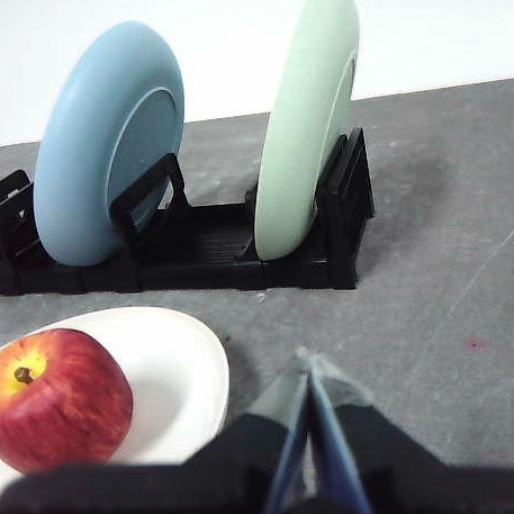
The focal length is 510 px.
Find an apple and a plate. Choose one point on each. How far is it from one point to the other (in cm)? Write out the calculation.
Apple: at (52, 402), depth ≈ 23.2 cm
Plate: at (117, 115), depth ≈ 34.2 cm
Gap across the image ≈ 16.4 cm
Depth gap = 34.2 - 23.2 = 11.0 cm
Distance = √(gap across the image² + depth gap²) = √(16.4² + 11.0²) = 19.7 cm
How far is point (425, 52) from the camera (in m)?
0.704
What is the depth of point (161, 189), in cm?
46.6
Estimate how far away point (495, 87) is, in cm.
67.4
